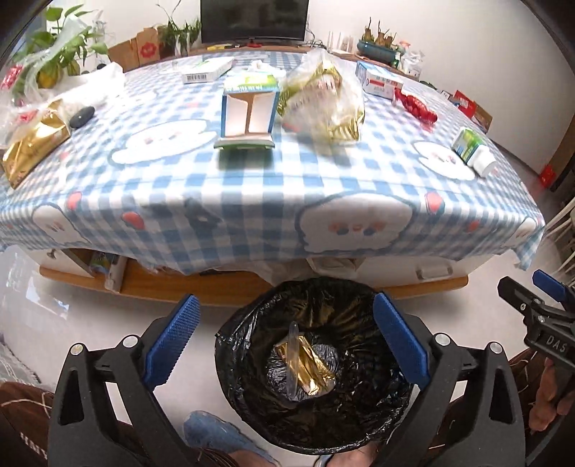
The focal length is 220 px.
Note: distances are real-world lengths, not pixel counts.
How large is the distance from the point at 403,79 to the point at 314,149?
603mm

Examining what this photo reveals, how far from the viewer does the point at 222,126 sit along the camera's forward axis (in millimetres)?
178

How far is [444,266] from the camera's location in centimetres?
37.8

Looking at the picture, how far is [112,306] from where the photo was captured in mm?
505

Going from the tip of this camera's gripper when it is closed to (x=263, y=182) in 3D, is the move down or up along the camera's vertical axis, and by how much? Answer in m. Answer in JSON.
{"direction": "up", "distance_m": 0.074}

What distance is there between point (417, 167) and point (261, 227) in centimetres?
17.2

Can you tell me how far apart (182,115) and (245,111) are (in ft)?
0.367

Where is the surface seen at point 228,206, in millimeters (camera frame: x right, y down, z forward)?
(-41, -22, 156)

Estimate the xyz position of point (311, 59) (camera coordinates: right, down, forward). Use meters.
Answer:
(0.023, -0.161, 0.153)

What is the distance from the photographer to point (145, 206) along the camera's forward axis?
0.148 meters

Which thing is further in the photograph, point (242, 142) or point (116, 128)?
point (116, 128)

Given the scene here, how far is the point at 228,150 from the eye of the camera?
178 mm

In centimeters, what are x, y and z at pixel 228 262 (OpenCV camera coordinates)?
(-5.9, 2.7, 22.2)

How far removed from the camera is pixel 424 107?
27.4cm

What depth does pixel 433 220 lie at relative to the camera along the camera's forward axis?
0.176 m

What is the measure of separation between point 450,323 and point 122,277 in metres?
0.958

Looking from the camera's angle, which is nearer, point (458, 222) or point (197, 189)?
point (197, 189)

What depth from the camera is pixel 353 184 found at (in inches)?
6.52

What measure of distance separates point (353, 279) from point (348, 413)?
0.254 m

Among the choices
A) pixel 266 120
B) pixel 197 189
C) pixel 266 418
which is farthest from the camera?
pixel 266 418

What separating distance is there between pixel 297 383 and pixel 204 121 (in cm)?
54.5

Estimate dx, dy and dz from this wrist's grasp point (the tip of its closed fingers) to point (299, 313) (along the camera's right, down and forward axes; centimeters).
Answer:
(2.7, 11.2, 26.8)

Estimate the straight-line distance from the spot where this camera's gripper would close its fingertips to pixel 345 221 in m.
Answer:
0.081

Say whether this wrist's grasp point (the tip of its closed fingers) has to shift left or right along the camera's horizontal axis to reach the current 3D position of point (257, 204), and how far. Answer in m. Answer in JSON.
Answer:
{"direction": "left", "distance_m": 0.020}

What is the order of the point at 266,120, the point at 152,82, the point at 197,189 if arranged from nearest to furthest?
the point at 197,189, the point at 266,120, the point at 152,82

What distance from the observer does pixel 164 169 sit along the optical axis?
0.161m

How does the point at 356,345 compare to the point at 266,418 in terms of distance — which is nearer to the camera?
the point at 266,418
